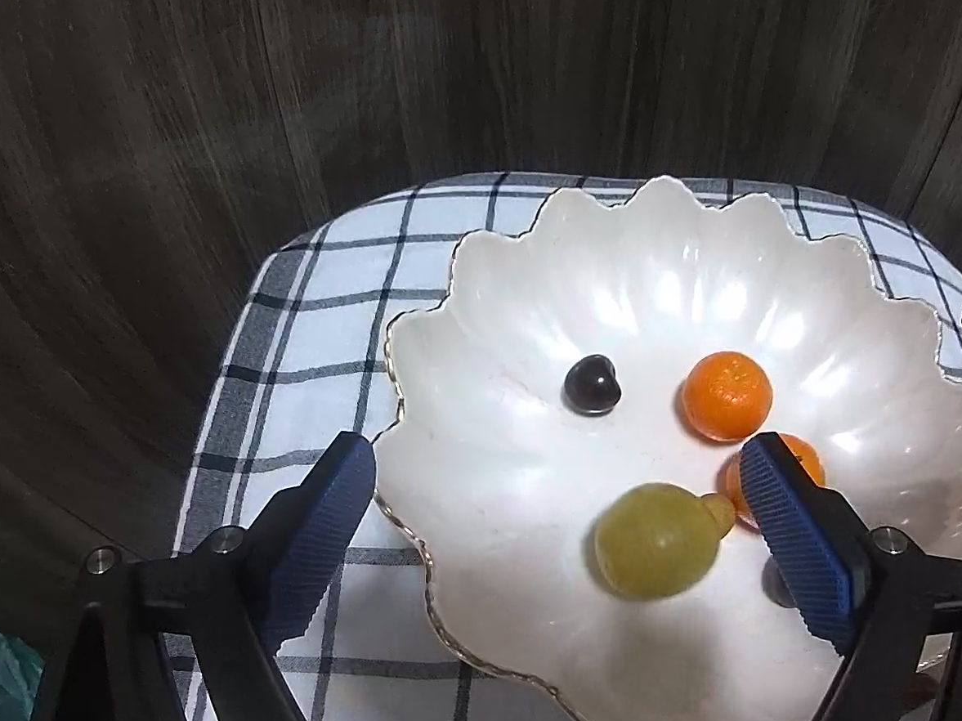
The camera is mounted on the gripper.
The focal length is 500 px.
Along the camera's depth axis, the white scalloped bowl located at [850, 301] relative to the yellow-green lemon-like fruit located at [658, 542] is farther.
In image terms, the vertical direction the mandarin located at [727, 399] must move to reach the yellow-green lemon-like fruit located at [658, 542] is down.
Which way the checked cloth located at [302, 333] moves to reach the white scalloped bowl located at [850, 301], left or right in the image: right.
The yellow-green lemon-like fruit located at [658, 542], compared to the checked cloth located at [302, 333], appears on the right side in the image.
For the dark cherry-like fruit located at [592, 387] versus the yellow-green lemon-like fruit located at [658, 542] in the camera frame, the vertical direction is up.
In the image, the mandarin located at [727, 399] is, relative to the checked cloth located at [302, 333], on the right.
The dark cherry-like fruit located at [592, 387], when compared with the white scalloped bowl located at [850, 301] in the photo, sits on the left.
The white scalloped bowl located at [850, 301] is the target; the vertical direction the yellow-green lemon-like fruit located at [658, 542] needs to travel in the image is up.
